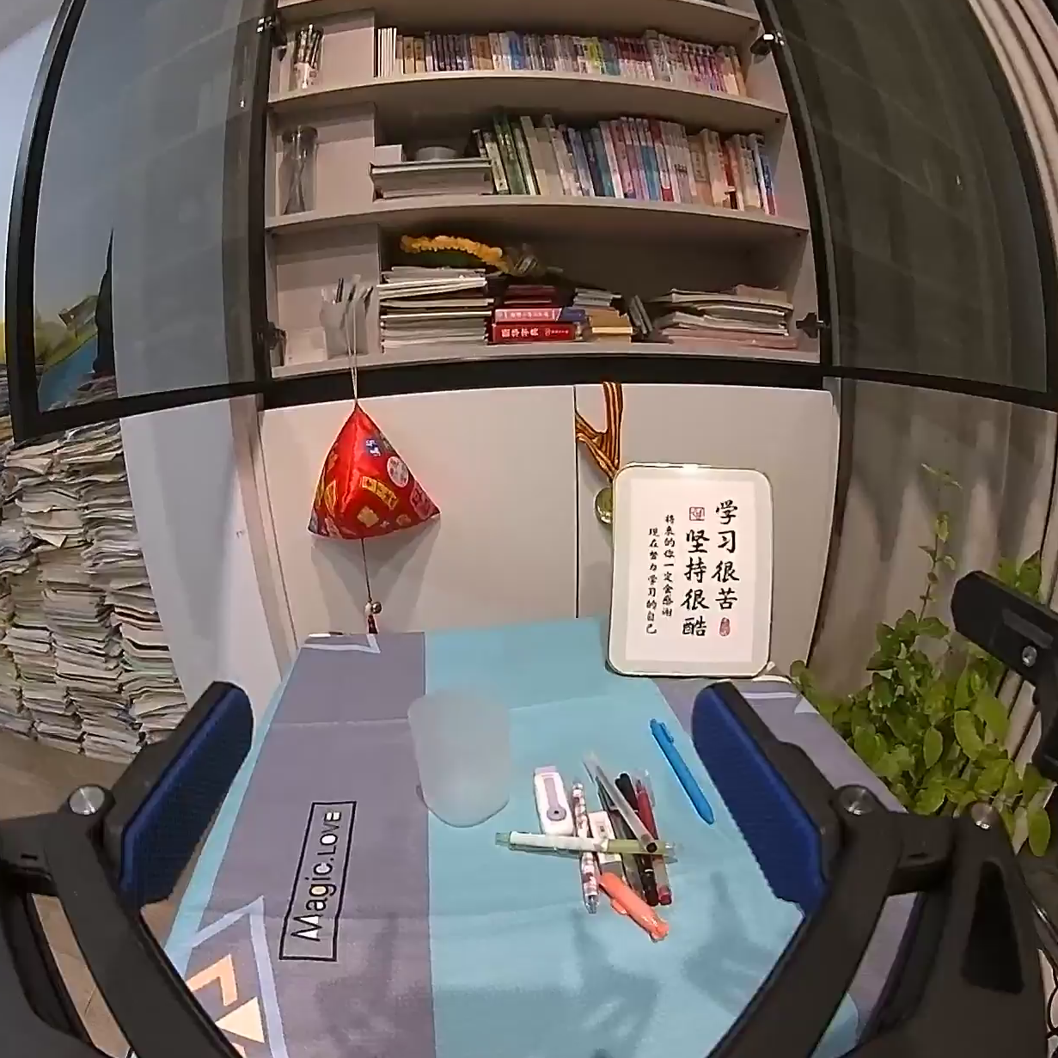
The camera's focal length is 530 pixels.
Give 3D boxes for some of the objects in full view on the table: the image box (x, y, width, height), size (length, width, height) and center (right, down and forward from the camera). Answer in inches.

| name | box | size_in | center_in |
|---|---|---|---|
| frosted plastic cup | [408, 691, 103, 136] | [2.9, 2.4, 3.6] | [-1.9, 7.3, 15.1] |

